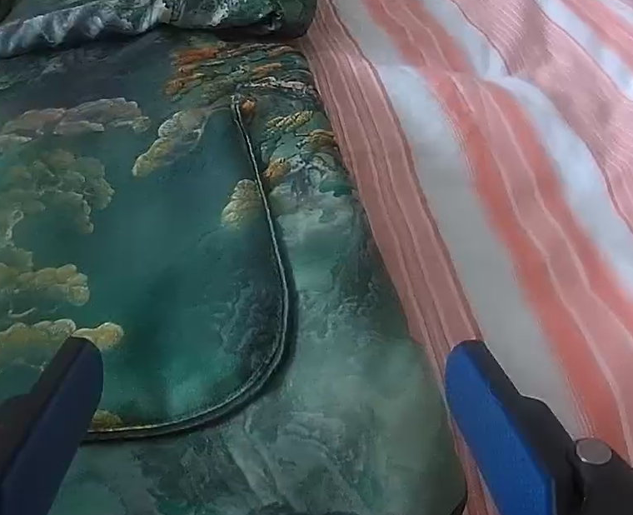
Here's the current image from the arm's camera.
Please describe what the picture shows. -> A green fabric item with a cloud and landscape print lies beside a pink and white striped cloth, with blue and black gripper fingers visible at the lower edges.
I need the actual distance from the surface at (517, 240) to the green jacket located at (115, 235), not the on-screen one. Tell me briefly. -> About 163 mm, straight-line.
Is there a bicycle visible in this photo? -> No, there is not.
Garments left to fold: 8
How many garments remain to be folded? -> 8 garments
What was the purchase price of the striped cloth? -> The price cannot be determined from the photo.
